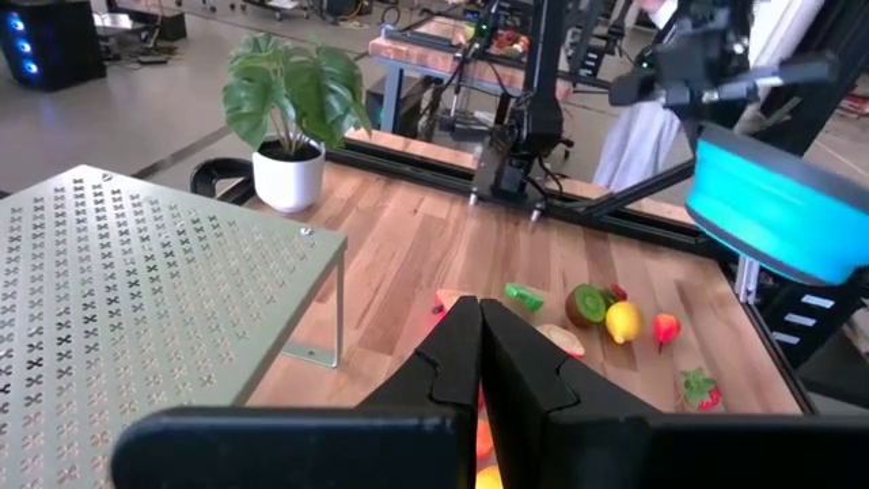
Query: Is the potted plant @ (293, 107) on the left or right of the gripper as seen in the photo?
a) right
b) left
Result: b)
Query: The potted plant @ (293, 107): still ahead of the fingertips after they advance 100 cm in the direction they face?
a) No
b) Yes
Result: a)
